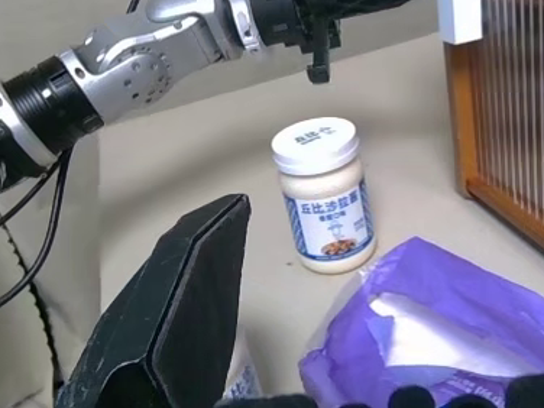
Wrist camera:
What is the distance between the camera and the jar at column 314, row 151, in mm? The jar at column 314, row 151 has a depth from the camera of 350 mm.
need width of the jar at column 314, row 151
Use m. The width of the jar at column 314, row 151 is 0.053 m.
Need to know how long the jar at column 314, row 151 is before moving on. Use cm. Measured end to end, the jar at column 314, row 151 is approximately 10.2 cm.
